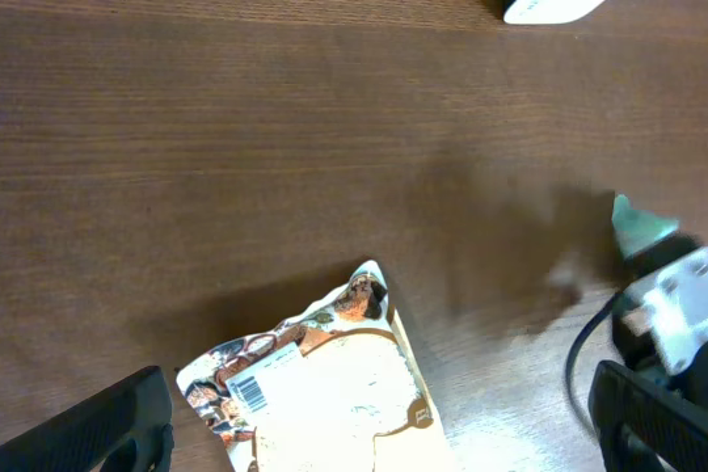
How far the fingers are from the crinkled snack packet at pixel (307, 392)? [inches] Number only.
8.4
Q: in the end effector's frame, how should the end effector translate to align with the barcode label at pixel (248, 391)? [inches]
3.4 left, 5.3 down
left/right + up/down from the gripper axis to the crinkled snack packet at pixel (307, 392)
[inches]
2.0 left, 5.9 down
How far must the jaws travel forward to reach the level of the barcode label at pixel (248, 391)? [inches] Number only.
5.1
